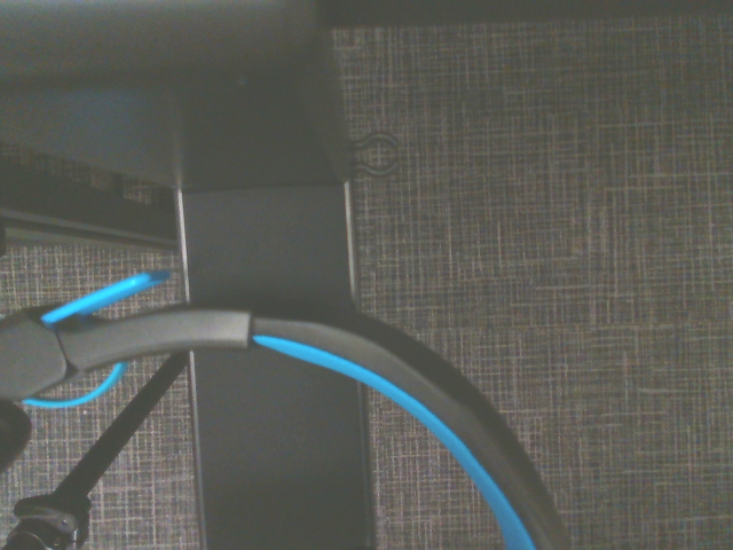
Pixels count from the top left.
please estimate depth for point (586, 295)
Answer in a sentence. I'd say 0.795 meters.
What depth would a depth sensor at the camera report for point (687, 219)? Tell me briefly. About 0.796 meters from the camera.
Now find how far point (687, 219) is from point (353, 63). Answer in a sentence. They're about 0.420 meters apart.
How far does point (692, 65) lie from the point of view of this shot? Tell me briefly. Roughly 0.796 meters.
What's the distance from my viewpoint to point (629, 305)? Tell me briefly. 0.795 meters, roughly.
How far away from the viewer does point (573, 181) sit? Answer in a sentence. It's 0.796 meters away.
